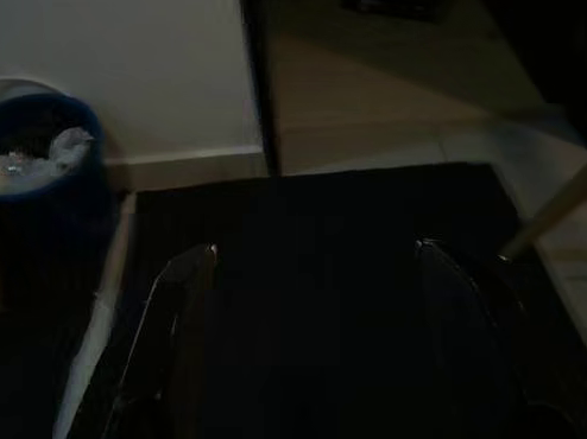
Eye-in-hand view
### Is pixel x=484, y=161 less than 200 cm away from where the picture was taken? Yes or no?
yes

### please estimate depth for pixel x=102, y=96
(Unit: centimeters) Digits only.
95.1

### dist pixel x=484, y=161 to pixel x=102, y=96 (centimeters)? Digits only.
83.4

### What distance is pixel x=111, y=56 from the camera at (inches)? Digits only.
34.9

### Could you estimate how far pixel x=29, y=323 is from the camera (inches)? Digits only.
36.0

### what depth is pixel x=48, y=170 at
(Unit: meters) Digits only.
0.841

